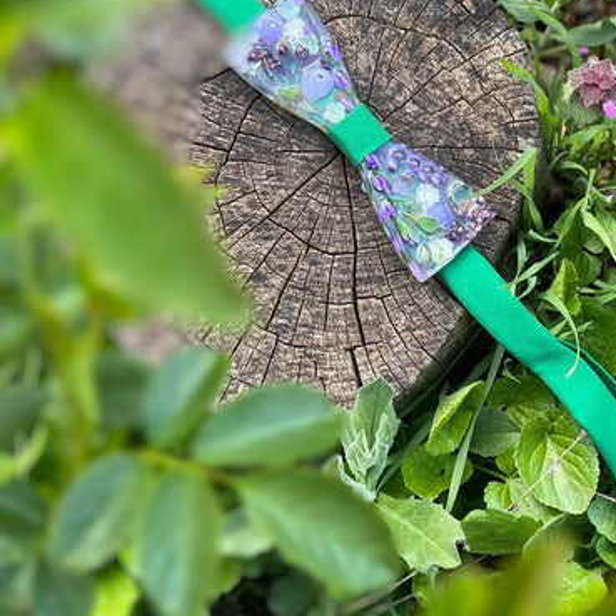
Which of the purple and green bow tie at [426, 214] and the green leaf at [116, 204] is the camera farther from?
the purple and green bow tie
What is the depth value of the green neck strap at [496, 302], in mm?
546 millimetres
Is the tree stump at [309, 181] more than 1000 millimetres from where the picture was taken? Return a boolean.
false
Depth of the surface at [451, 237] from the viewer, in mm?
540 millimetres
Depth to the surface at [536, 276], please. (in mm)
609 millimetres
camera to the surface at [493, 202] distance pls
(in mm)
564 millimetres
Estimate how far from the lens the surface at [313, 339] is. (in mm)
533 millimetres
